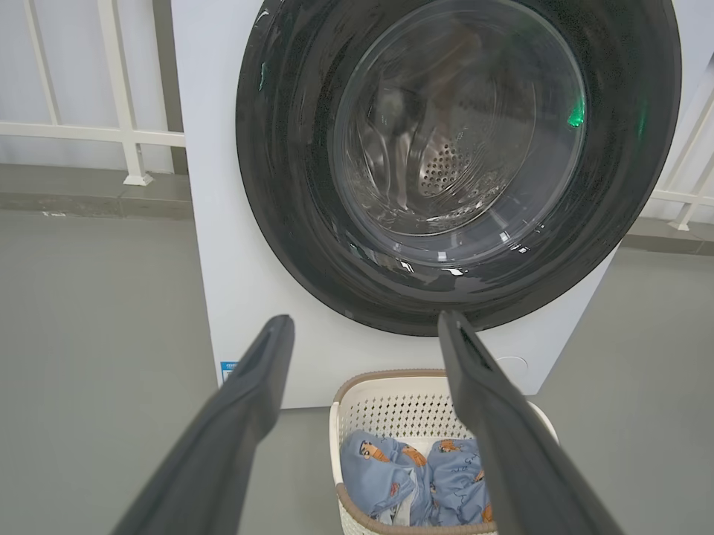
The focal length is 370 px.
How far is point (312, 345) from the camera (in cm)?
52.3
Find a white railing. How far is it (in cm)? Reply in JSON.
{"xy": [125, 134], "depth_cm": 104.8}
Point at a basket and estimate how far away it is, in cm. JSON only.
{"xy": [393, 403], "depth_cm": 56.3}
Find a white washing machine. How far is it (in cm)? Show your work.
Position in the image: (428, 136)
Endpoints: (193, 203), (643, 203)
Size in the image = 643 - 193 = 450 px
Physical size ~ 51.8 cm
Depth = focal length * physical size / size in the image = 370 * 51.8 / 450 = 42.6 cm
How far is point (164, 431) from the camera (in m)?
0.549
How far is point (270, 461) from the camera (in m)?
0.535
